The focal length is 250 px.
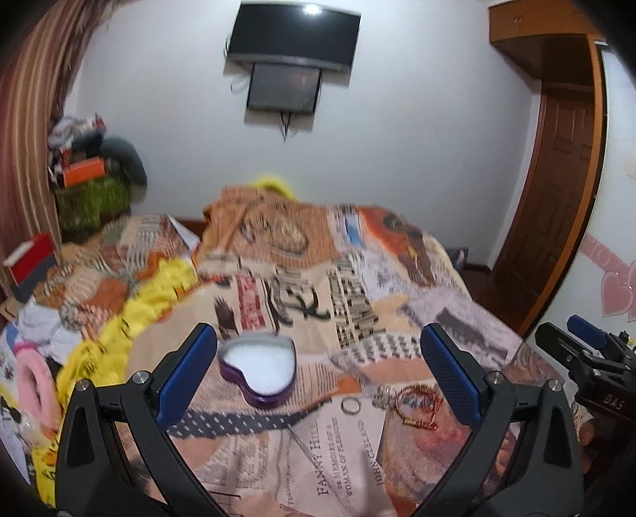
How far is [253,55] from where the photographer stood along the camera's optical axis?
1005 mm

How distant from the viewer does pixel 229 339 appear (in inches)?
11.46

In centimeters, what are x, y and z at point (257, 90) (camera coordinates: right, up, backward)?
(-34.6, 94.3, -112.2)

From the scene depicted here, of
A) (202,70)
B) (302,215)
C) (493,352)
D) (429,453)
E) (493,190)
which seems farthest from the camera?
(493,190)

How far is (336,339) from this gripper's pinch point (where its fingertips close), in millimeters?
251

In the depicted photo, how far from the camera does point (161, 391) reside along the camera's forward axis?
61 millimetres

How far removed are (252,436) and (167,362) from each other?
19.7cm

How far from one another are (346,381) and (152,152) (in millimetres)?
1739

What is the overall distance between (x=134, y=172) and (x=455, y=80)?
7.505 ft

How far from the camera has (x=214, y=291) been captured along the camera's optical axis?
0.380m

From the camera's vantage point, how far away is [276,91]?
1138mm

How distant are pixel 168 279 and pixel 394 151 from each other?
4.885 feet

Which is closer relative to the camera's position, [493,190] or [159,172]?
[159,172]

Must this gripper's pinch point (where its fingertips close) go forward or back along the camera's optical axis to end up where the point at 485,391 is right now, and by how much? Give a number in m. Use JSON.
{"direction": "back", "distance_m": 0.071}

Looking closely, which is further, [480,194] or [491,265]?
[491,265]

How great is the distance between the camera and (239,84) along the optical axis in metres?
1.145

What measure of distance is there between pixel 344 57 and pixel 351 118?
0.409m

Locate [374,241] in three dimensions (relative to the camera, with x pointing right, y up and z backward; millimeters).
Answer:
(193, 54, -834)

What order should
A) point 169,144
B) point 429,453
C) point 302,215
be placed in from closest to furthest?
point 429,453
point 302,215
point 169,144

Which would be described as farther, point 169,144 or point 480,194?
point 480,194

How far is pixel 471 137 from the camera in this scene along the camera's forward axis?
4.660 feet

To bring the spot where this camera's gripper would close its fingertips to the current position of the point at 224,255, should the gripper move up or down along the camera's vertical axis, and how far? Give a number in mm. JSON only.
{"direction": "up", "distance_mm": 38}

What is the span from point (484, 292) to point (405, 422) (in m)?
2.093

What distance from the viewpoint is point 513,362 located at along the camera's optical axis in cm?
30.6

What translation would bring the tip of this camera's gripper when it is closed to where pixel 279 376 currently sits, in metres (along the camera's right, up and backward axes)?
(-0.046, -0.107, -0.131)

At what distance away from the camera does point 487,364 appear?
11.29 inches

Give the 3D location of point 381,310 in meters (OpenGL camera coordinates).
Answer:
(0.107, -0.091, -0.400)
